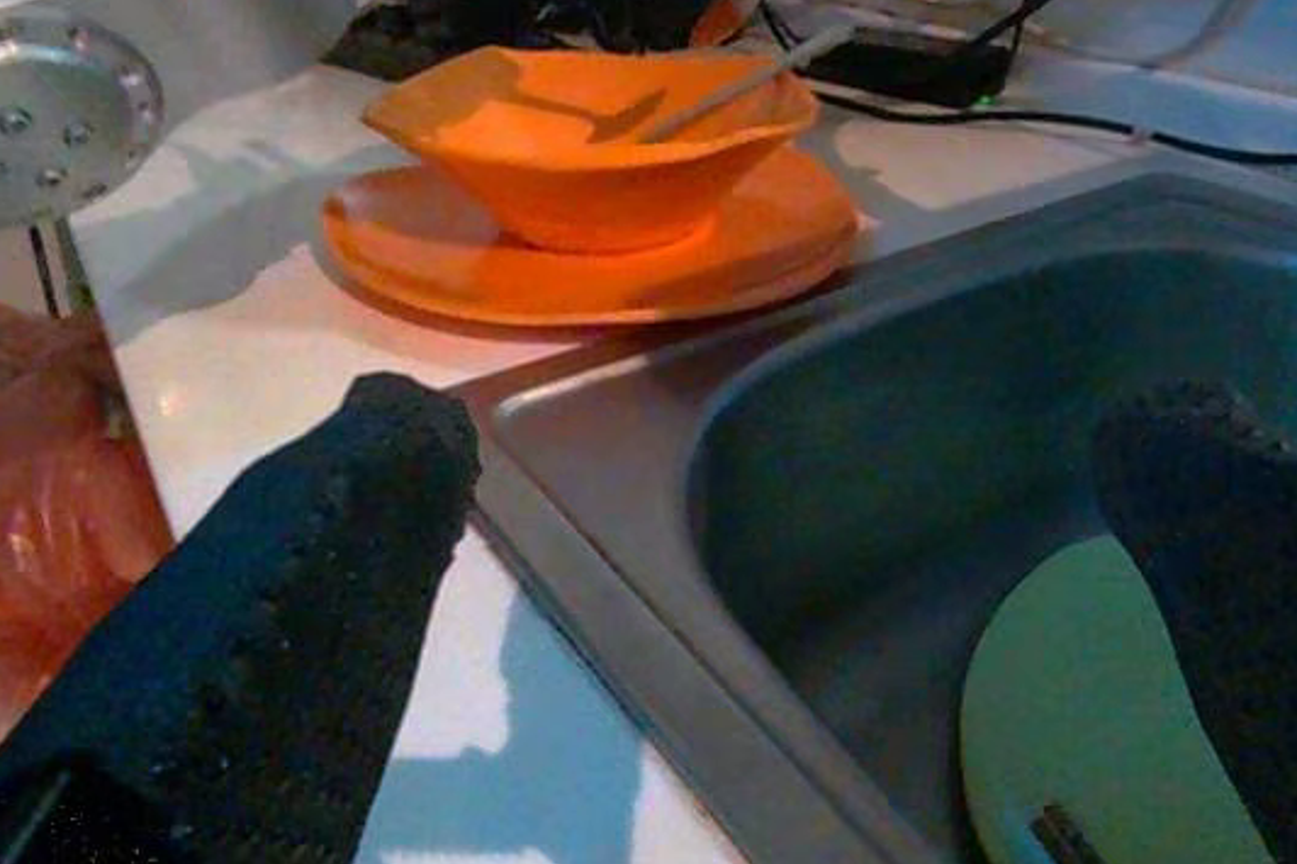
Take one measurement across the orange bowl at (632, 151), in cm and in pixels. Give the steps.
True span ≈ 13.6 cm
Edges: (407, 149), (767, 153)
Span in the image = sqrt((767 - 407)^2 + (153 - 149)^2) = 360 px
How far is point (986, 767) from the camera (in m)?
0.379
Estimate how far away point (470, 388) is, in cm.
33.0
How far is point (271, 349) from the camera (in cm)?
37.7
